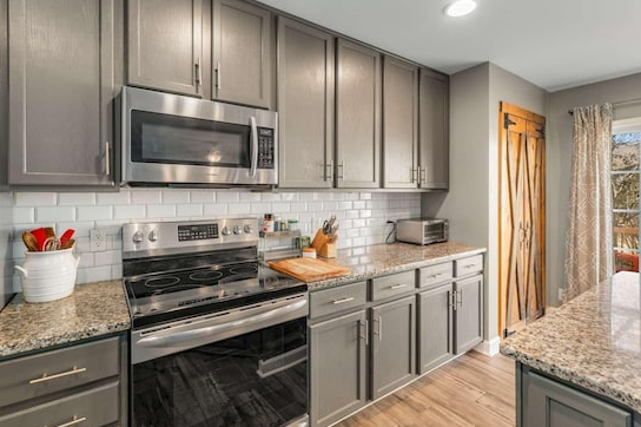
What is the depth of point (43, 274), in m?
1.327
